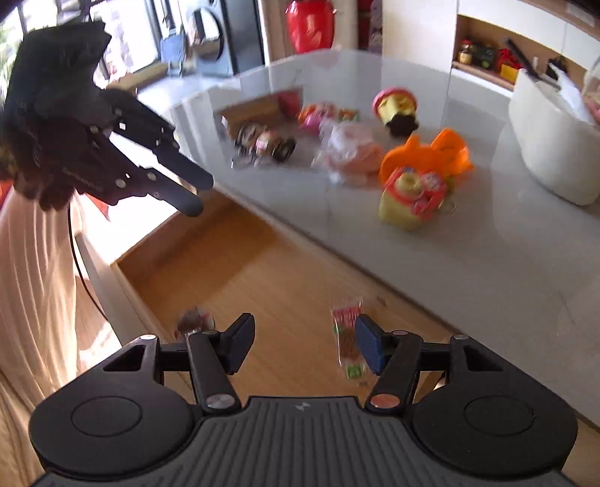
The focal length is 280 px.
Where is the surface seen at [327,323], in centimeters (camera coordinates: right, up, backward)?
(3.5, -9.5, -36.4)

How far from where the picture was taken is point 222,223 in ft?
1.57

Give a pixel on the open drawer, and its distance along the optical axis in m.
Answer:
(284,277), 0.409 m

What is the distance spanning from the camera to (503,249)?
20.1cm

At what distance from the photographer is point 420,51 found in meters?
1.19

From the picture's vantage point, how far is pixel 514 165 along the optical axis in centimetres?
27.4

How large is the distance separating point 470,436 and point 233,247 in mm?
438

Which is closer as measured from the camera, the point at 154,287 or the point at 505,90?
the point at 154,287

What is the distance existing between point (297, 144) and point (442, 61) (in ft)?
4.86

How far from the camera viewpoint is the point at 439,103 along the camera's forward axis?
1.265 ft

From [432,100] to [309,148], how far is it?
276 mm

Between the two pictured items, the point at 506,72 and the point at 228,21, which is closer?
the point at 506,72

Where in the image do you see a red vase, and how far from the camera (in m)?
(309,24), 1.146 m

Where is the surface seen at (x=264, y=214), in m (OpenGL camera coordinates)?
(-0.033, 0.033, -0.247)

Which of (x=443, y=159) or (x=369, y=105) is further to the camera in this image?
(x=369, y=105)

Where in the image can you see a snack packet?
(348, 337)

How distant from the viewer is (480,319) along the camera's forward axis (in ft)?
0.55

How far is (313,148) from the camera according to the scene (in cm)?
30.3

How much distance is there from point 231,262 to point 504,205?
0.39 metres

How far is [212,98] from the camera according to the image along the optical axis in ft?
1.52
